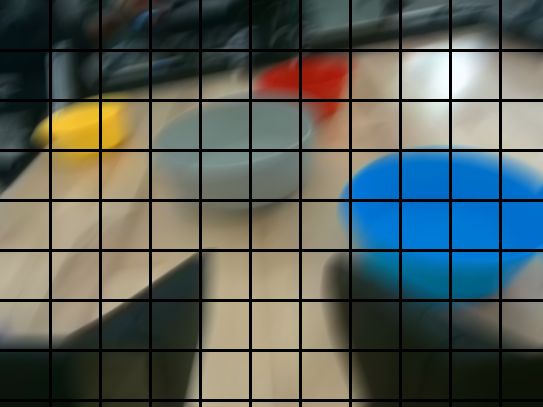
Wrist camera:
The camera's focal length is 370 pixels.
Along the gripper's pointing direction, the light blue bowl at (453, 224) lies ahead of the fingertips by 15.0 centimeters.
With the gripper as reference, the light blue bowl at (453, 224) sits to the right.
